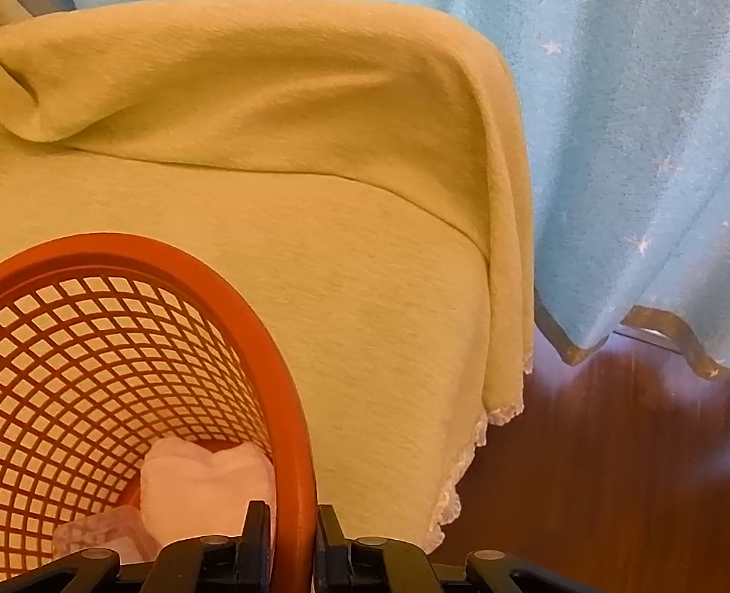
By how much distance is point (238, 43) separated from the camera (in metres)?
0.41

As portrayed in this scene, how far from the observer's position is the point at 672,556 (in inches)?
26.35

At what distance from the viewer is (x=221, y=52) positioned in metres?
0.42

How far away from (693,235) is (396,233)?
466 mm

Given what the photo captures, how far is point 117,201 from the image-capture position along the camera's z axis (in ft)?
1.62

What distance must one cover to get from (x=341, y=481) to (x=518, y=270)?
0.26m

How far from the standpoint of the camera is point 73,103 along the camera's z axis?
0.49 metres

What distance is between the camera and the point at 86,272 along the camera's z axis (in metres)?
0.17

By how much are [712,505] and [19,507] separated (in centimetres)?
93.7

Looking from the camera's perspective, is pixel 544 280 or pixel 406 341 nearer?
pixel 406 341

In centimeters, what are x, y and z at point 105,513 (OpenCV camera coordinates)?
(-12.6, 10.4, 22.5)

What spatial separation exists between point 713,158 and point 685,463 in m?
0.53

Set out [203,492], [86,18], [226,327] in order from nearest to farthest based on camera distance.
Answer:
[226,327] < [203,492] < [86,18]

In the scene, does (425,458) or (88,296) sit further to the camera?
(425,458)

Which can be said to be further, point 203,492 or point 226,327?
point 203,492

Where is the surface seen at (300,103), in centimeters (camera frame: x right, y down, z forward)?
(-5.0, -16.8, 44.5)

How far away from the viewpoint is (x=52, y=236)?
46.7 cm

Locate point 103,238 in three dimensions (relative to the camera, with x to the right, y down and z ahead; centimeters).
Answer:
(-8.5, -2.2, 16.3)

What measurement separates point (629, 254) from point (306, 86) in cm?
41.3

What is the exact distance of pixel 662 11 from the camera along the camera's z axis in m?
0.39

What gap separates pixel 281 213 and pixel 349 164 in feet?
0.26

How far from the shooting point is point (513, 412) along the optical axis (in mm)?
628

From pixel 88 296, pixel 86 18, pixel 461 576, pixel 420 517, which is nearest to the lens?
pixel 461 576
